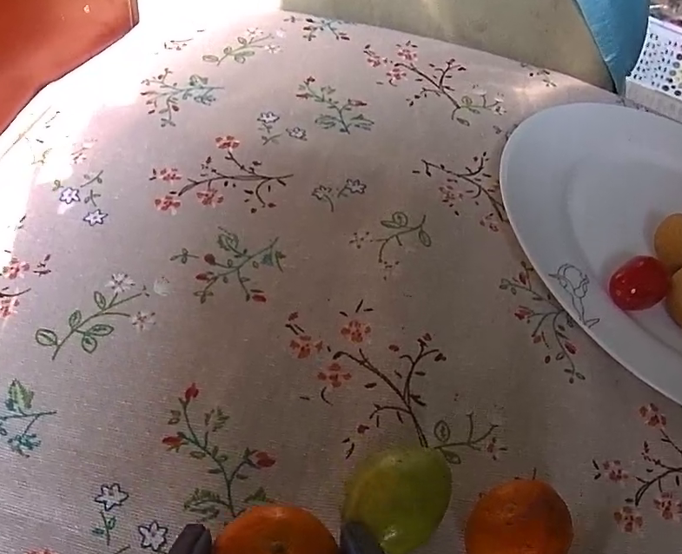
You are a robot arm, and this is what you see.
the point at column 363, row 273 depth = 25.0 centimeters
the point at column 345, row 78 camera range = 34.6 centimeters
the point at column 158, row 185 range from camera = 27.6 centimeters
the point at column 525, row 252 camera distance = 27.1 centimeters
